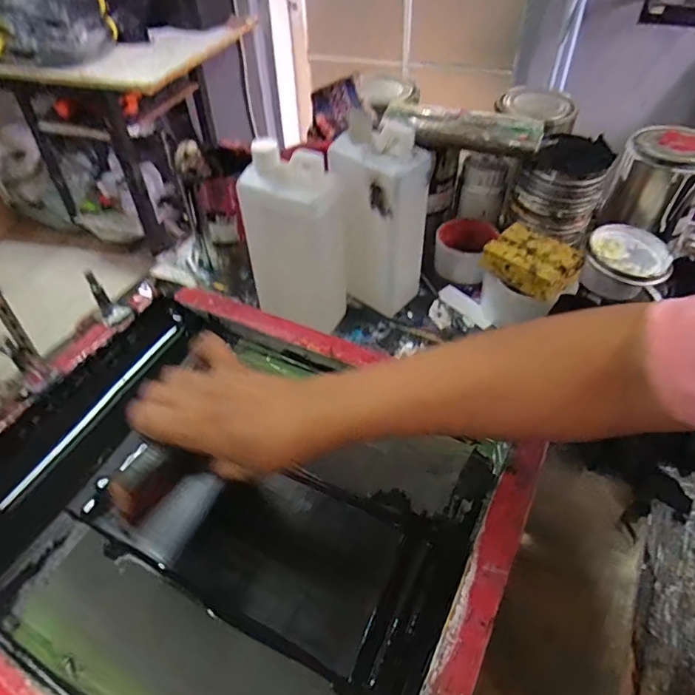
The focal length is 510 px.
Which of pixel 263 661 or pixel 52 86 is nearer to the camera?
pixel 263 661

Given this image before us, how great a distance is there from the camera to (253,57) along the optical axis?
2.040 m

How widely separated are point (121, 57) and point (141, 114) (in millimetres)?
181

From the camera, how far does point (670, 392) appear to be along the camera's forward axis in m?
0.296

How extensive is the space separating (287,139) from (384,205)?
2029mm

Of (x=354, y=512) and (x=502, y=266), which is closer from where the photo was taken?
(x=354, y=512)

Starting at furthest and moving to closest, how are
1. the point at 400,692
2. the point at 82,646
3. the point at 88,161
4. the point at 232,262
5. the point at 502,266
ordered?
1. the point at 88,161
2. the point at 232,262
3. the point at 502,266
4. the point at 82,646
5. the point at 400,692

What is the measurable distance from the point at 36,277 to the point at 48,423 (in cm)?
169.8

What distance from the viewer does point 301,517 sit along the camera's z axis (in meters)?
0.454

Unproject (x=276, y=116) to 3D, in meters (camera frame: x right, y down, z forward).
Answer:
(-0.311, -1.018, 2.245)

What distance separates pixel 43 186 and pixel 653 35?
2.362 metres

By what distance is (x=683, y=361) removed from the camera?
287 mm

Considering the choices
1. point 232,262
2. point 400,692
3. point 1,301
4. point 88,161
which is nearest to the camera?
point 400,692

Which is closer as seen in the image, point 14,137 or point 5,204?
point 14,137

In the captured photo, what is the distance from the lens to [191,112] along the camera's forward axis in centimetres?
192.4

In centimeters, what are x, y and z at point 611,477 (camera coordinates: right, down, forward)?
(25.7, 12.7, 49.4)

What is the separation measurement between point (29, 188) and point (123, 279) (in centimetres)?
54.4

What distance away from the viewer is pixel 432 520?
439 mm

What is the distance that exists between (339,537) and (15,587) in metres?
0.276

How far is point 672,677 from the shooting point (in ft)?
1.259

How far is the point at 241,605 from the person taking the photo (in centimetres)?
40.3

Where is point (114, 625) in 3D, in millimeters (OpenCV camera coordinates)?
(-184, 219, 401)

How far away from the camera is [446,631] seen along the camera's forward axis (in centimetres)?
35.5
